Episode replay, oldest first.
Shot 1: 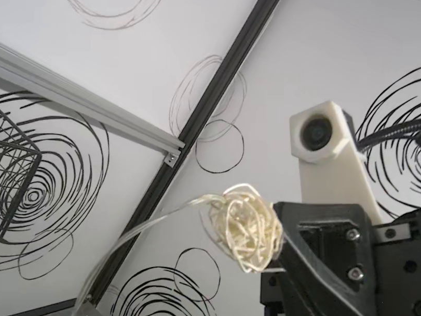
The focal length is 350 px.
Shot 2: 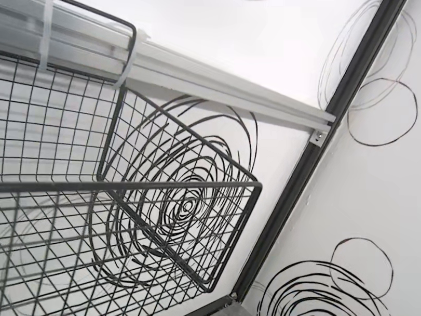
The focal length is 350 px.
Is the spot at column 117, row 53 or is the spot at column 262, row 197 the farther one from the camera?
The spot at column 262, row 197
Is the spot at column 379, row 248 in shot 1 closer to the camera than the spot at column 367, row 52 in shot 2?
Yes
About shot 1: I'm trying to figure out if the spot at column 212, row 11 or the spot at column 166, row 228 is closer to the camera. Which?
The spot at column 212, row 11
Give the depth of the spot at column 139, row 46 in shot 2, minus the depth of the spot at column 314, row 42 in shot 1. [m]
-0.486 m
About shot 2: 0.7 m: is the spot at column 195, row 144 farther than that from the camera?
No
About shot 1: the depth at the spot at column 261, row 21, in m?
0.815 m
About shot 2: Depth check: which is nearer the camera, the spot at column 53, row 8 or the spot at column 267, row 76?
The spot at column 53, row 8
